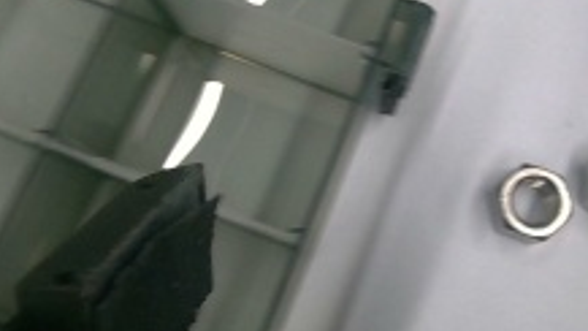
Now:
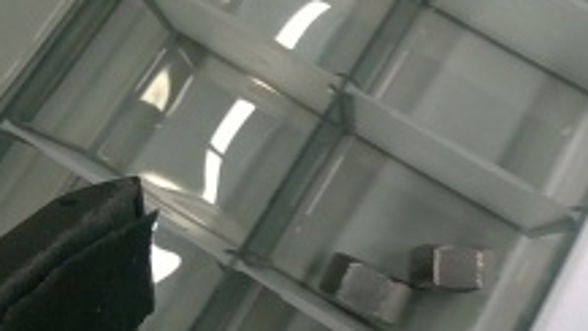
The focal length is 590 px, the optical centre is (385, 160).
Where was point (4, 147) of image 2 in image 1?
out of view
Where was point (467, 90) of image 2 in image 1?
[233, 115]
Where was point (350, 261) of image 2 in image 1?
hidden
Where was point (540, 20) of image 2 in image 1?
[270, 38]
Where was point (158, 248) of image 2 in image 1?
out of view
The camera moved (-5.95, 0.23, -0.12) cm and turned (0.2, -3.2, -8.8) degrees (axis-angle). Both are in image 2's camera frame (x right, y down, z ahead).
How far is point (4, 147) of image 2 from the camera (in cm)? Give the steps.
Same point in image 1: out of view, so can't triangulate
Estimated depth ≈ 14.1 cm
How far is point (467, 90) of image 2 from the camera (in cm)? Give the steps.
Same point in image 1: (233, 115)
Lens distortion: small
Without the rotation = (233, 115) rotated by (-0.2, 3.2, 8.8) degrees = (276, 98)
Shift in x = 276 − 467 = -191 px
Pixels from centre = 276 − 385 = -109 px
Depth = (focal length × move right − pixels from centre × move ahead) ÷ shift = (590 × (-5.95) − (-109) × (-0.12)) ÷ (-191) = (-3510.5 − 13.08) ÷ (-191) = -3523.58 ÷ (-191) = 18.4 cm
